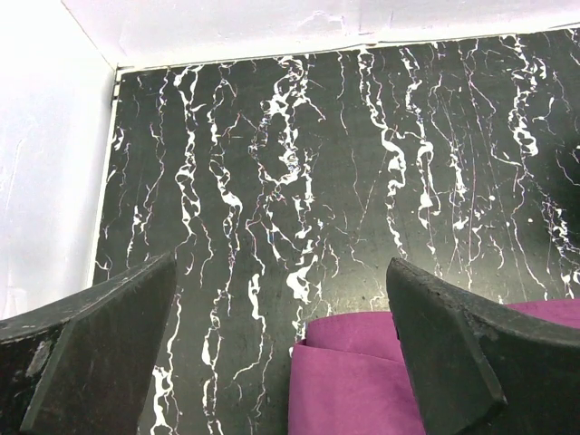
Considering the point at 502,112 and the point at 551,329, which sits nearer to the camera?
the point at 551,329

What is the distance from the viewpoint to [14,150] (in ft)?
1.223

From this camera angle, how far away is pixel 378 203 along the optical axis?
0.442 m

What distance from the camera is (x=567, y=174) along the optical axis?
0.433 metres

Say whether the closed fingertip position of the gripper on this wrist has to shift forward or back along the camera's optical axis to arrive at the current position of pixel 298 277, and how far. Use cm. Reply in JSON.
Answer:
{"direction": "forward", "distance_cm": 27.0}

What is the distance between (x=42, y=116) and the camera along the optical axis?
0.414 m

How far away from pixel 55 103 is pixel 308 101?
0.327 metres

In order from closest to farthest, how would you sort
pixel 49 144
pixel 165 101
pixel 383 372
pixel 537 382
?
1. pixel 537 382
2. pixel 383 372
3. pixel 49 144
4. pixel 165 101

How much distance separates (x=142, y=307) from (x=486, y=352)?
99 mm

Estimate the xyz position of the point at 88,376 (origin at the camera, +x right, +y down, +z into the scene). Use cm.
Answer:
(-4.7, 3.8, 8.5)

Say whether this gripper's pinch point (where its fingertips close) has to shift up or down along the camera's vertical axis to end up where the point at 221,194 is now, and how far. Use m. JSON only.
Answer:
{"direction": "up", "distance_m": 0.052}

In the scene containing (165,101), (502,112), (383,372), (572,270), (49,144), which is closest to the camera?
(383,372)

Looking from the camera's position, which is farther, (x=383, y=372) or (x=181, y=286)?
(x=181, y=286)

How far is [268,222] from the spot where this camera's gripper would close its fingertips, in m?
0.298

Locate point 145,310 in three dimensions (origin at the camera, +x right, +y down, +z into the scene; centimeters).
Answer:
(-4.6, 3.0, 11.8)

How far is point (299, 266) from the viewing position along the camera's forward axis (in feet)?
1.390

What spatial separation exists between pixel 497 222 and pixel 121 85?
1.834ft

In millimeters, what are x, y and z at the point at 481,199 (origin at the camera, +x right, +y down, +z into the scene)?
(243, -24, 432)

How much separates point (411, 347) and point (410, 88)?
18.20 inches

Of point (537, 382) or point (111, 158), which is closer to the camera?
point (537, 382)

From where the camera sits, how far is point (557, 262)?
398 millimetres

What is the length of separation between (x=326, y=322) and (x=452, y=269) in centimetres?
17.8

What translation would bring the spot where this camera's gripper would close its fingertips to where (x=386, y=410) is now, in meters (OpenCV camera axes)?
(0.089, 0.142, 0.148)

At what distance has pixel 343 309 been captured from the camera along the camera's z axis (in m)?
0.402

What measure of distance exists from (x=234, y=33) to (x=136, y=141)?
21.4 cm

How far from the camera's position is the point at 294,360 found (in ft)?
1.037

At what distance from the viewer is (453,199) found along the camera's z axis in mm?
435
